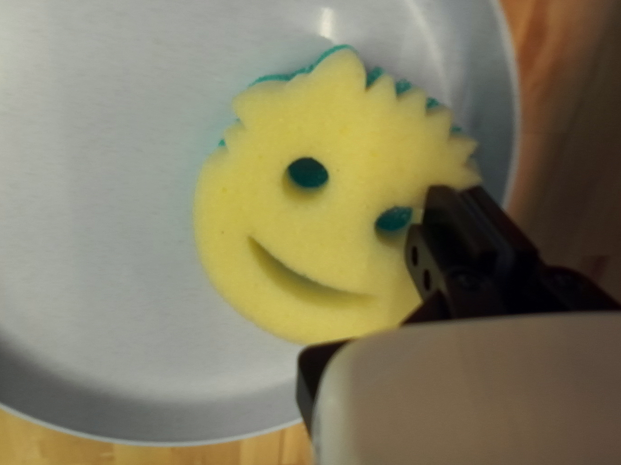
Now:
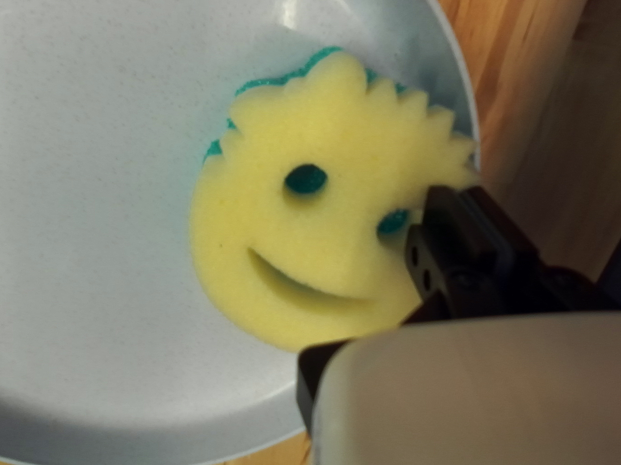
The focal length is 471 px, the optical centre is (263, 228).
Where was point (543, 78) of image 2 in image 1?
[595, 17]
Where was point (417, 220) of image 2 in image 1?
moved
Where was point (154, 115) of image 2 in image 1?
[191, 85]
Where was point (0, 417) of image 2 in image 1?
[64, 392]
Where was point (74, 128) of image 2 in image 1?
[116, 103]
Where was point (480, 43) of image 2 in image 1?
out of view
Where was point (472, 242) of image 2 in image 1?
on the gripper
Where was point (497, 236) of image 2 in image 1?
on the gripper
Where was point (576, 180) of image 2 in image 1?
out of view
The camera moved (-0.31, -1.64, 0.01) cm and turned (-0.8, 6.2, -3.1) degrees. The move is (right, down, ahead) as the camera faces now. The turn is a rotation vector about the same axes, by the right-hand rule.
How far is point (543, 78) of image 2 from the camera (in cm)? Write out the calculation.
In image 1: (595, 17)
Lens distortion: small
Corrected for the turn = (595, 17) rotated by (0.8, -6.2, 3.1) degrees = (536, 39)
Disparity in y = 39 - 78 = -39 px
Pixels from centre = 39 - 228 = -189 px
Depth = (focal length × move down - pixels from centre × move ahead) / disparity = (471 × (-1.64) - (-189) × 0.01) / (-39) = (-772.44 - (-1.89)) / (-39) = -770.55 / (-39) = 19.8 cm
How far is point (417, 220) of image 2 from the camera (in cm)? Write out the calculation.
In image 1: it moved, so can't triangulate
Depth ≈ 15.9 cm
